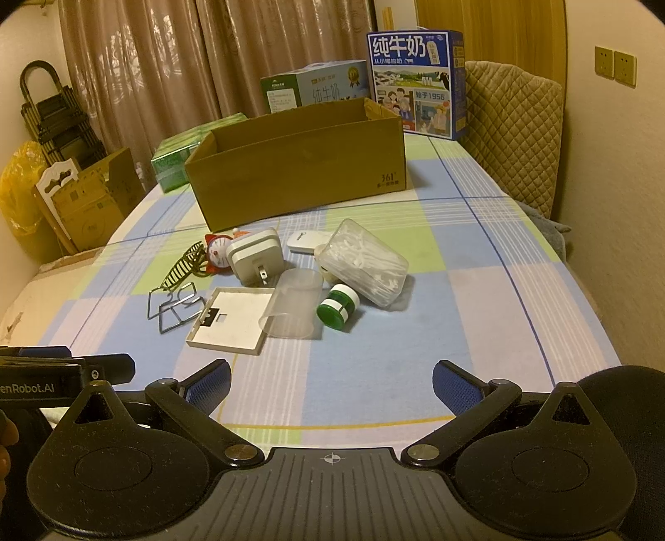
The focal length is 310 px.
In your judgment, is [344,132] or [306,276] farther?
[344,132]

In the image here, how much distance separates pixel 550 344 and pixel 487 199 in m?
0.288

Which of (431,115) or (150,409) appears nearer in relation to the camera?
(150,409)

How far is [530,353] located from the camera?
243 millimetres

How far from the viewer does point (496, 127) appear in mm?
708

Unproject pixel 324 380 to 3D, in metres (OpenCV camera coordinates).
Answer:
(-0.006, 0.081, 0.265)

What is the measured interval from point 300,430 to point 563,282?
33.0 centimetres

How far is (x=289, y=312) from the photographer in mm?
327

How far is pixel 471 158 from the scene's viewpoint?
57.4 centimetres

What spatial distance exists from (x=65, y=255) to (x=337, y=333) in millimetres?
1658

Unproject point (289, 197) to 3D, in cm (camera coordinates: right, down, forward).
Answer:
(-6.8, -14.2, 47.2)

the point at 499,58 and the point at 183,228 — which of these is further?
the point at 499,58

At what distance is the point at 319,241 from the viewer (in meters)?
0.399

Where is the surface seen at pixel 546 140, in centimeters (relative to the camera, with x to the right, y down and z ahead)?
(64.7, -44.5, 69.5)

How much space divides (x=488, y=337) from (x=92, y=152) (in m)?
2.329

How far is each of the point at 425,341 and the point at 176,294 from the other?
1.052ft

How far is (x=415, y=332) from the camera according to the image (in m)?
0.288

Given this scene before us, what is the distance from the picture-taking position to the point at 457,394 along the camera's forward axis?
4.02 inches

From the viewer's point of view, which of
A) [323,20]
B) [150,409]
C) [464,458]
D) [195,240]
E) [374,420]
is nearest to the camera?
[464,458]

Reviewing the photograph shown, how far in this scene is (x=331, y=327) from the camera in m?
0.303

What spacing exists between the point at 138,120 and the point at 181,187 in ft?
4.417

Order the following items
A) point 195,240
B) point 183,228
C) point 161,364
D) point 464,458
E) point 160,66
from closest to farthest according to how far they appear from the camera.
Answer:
point 464,458
point 161,364
point 195,240
point 183,228
point 160,66

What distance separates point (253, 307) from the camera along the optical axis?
13.56 inches
